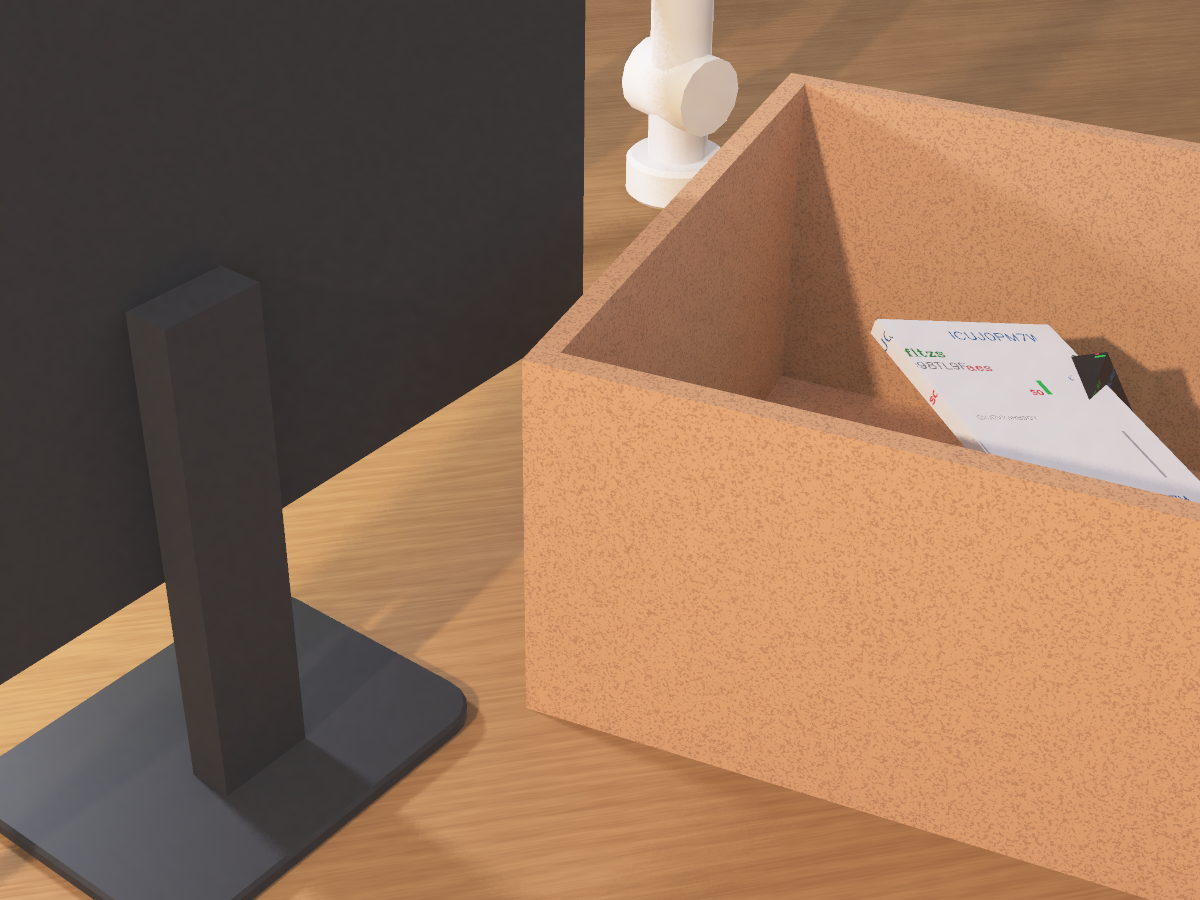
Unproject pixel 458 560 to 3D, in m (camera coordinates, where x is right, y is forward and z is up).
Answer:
(-0.086, 1.112, -0.067)

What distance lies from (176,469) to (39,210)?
0.139 meters

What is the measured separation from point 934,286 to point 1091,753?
427 millimetres

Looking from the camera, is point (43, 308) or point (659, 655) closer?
point (43, 308)

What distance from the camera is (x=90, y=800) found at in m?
0.925

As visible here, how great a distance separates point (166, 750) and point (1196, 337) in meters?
0.669

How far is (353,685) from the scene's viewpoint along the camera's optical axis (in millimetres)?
1000

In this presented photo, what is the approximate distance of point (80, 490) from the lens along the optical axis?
81.0 cm

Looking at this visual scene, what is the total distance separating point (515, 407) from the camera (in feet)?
4.127

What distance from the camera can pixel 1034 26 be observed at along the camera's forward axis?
1.881 metres

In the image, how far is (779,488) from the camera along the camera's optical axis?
2.811 ft

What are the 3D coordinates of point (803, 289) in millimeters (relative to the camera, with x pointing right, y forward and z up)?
(138, 1249, 109)

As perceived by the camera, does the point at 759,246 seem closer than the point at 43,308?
No

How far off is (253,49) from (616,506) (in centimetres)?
27.6

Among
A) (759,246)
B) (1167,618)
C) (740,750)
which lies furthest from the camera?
(759,246)

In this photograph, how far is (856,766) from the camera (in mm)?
925

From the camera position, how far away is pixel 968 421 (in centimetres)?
96.8
